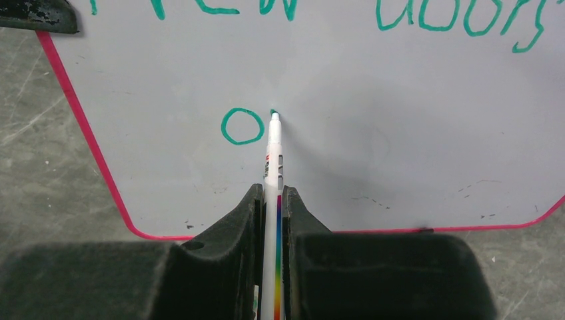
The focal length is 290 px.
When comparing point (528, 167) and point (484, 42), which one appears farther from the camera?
point (528, 167)

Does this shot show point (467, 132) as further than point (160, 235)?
No

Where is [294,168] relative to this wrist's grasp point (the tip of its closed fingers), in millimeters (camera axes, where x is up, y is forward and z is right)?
(11, 82, 11)

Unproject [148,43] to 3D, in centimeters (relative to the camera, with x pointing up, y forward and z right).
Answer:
(6.4, 16.0, -7.8)

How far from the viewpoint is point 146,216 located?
25.1 cm

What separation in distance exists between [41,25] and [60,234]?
222 mm

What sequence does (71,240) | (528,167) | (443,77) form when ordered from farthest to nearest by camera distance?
(71,240) > (528,167) > (443,77)

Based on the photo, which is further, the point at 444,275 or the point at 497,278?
the point at 497,278

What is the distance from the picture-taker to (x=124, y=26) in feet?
0.503

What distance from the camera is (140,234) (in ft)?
0.868

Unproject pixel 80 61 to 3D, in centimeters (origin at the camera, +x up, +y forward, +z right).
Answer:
(5.5, 16.3, -11.8)

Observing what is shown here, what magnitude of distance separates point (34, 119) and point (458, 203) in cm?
44.0

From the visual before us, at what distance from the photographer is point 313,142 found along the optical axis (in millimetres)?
215

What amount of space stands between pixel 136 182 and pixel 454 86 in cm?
24.1

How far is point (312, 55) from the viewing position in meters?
0.171

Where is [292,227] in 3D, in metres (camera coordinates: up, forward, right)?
(-0.022, 0.095, 0.002)

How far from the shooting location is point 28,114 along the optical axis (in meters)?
0.301

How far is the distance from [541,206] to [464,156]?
13.8 centimetres

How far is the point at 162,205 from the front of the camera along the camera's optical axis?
24.6cm

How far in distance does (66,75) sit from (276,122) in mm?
126

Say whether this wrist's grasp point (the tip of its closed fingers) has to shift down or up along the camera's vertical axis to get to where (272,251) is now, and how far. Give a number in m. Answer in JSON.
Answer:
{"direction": "down", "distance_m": 0.019}

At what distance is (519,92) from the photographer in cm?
19.7

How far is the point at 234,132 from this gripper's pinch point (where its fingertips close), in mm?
74

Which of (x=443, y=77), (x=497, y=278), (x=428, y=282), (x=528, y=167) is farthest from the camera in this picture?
(x=497, y=278)

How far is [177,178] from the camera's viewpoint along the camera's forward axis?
0.745ft

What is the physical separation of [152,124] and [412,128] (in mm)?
184

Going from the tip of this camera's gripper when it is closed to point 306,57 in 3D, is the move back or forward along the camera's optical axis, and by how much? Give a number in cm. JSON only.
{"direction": "forward", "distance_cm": 2.2}
